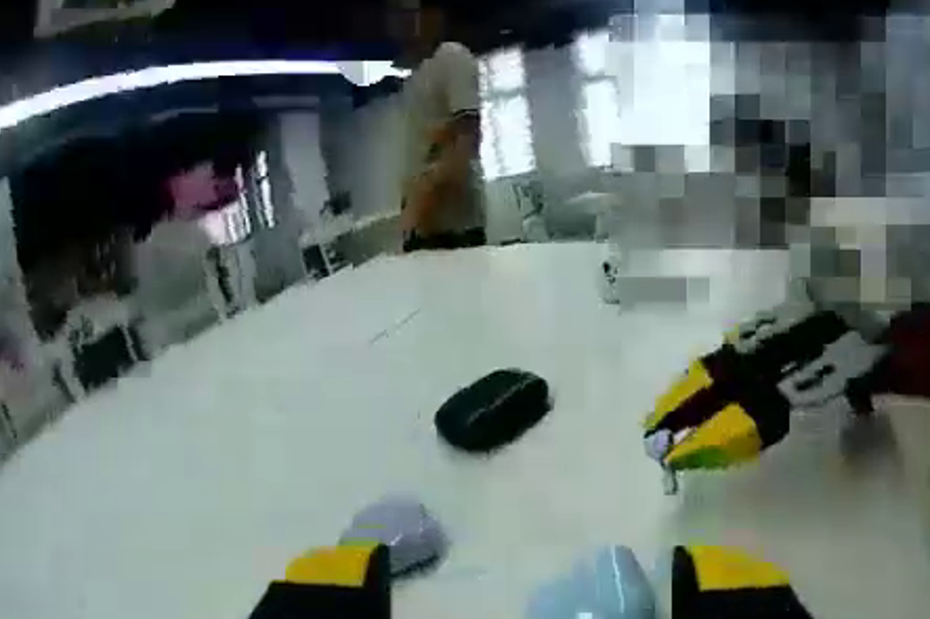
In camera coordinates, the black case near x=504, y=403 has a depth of 0.291 metres.
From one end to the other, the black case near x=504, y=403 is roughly 0.080 metres.
